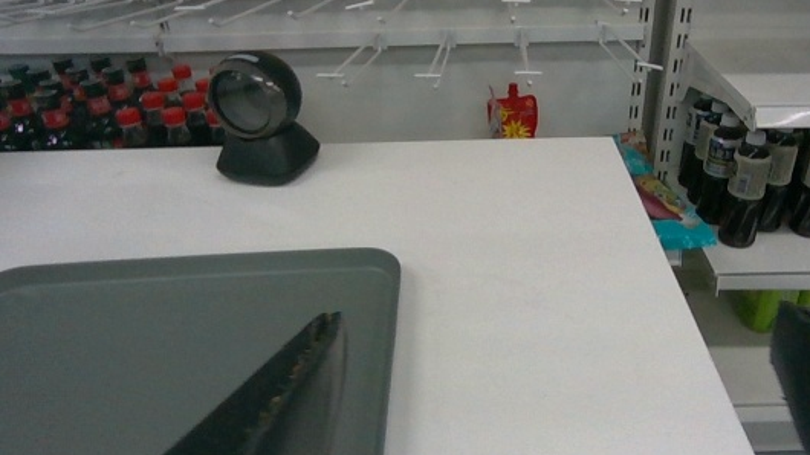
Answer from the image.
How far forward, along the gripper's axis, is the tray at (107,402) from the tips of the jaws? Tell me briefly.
0.197 m forward.
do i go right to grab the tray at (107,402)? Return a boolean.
False
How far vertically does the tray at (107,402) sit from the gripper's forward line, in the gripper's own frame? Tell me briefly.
0.253 m down.
